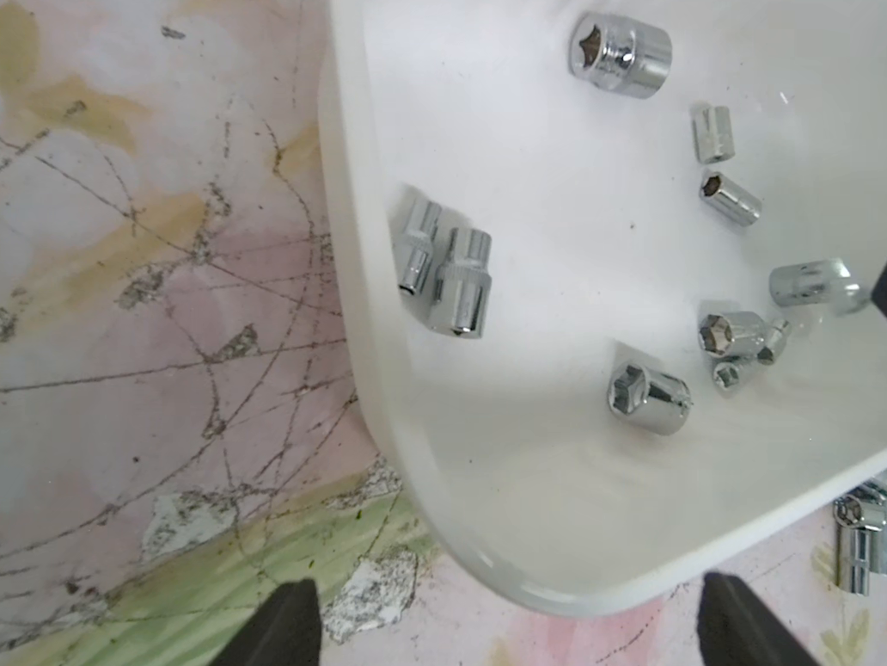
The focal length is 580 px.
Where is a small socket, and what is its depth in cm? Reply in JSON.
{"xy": [723, 195], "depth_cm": 23.5}
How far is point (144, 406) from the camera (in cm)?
14.0
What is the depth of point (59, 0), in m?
0.14
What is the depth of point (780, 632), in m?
0.08
